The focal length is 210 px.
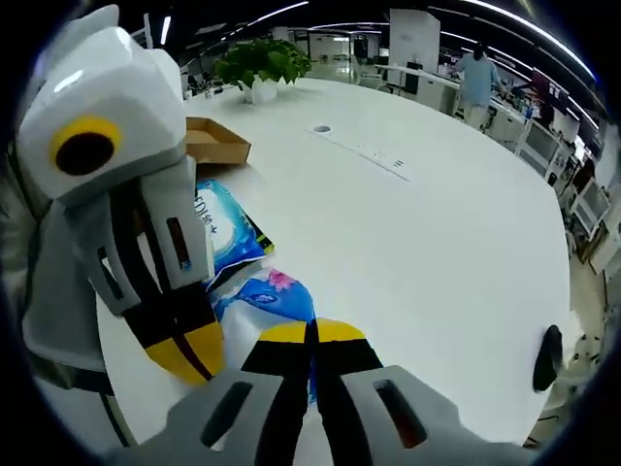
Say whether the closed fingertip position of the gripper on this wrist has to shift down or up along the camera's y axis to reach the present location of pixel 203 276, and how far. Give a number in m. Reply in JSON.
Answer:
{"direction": "up", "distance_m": 0.032}

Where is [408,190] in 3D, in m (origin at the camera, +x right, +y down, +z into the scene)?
(0.157, -0.062, 0.299)

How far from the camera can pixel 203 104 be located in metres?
0.892

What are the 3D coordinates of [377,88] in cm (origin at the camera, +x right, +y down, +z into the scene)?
(89.9, -190.4, 219.3)

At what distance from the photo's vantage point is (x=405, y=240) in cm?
24.0

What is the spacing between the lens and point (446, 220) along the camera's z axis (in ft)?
0.839

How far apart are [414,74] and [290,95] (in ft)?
8.505

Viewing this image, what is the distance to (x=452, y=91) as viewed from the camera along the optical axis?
188.7 cm

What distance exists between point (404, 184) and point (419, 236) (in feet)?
0.351

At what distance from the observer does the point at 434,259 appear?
21.8cm

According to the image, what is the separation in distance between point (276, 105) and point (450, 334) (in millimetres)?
789

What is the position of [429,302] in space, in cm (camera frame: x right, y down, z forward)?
(12.8, 7.9, 18.5)

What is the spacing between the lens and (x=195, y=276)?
0.282 ft

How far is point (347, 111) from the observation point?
55.2cm

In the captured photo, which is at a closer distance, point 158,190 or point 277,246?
point 158,190

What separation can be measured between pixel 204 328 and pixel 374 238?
0.691ft

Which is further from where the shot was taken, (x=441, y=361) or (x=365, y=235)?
(x=365, y=235)

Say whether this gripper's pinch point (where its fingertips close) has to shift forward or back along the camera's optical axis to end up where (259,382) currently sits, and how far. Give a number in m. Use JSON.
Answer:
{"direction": "back", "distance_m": 0.075}

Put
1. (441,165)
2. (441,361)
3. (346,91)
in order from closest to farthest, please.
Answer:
1. (441,361)
2. (441,165)
3. (346,91)

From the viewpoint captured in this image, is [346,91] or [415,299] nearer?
[415,299]

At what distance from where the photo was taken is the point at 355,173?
331mm

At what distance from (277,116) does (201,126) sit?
0.232 meters

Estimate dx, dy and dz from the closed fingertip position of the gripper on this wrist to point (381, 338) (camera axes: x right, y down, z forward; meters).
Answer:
(0.056, 0.049, 0.041)

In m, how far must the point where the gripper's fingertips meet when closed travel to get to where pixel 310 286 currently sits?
0.083

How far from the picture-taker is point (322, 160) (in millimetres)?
361

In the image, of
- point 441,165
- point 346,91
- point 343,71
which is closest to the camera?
point 441,165

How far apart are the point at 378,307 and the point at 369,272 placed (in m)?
0.042
